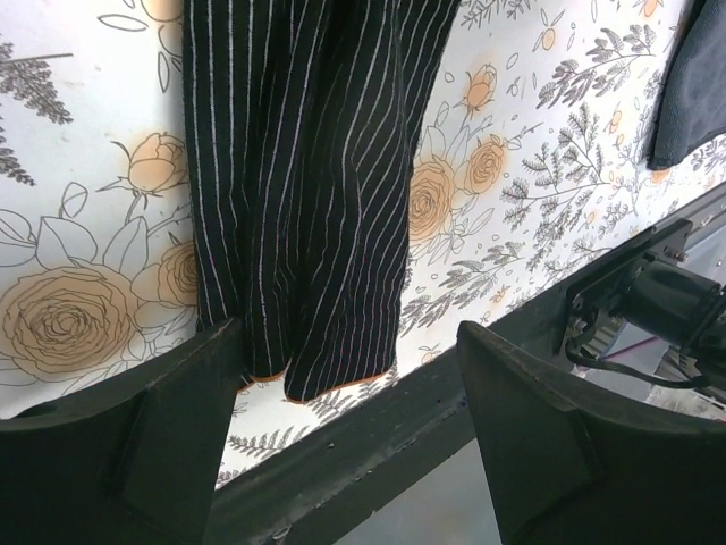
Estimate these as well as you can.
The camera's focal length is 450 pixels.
1. the depth at the spot at pixel (419, 89)?
about 16.0 centimetres
2. Give me the depth of the spot at pixel (682, 355).
about 35.4 centimetres
3. So how far away from us is the spot at pixel (449, 445) in this picture?
about 34.5 centimetres
